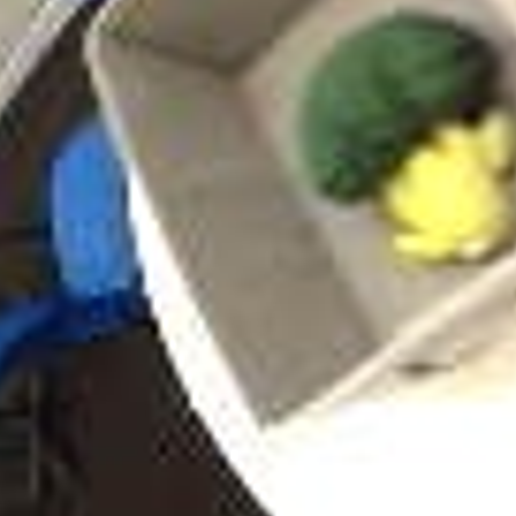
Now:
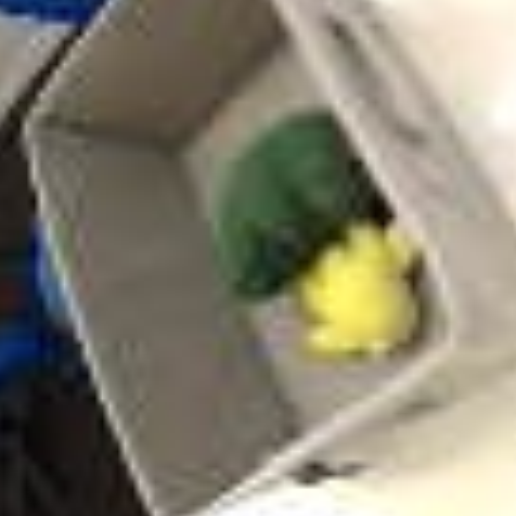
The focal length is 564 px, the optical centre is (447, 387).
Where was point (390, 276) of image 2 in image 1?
[485, 177]
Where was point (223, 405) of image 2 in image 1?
[312, 308]
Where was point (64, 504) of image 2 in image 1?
[83, 488]
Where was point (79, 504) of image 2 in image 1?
[99, 487]
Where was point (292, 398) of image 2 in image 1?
[369, 317]
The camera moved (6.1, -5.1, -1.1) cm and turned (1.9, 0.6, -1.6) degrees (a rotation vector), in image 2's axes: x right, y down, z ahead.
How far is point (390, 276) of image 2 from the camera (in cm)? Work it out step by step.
Match in image 1: (485, 177)
Lens distortion: too large to triangulate
Depth ≈ 36.2 cm
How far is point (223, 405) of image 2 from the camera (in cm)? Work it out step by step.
Match in image 1: (312, 308)
Lens distortion: too large to triangulate
Depth ≈ 39.0 cm
